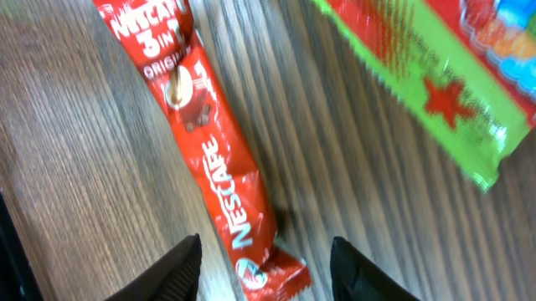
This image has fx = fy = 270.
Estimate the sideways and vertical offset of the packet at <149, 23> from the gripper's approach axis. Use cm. left 4.6 cm, up 7.2 cm
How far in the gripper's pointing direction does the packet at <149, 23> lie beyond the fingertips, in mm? 46 mm
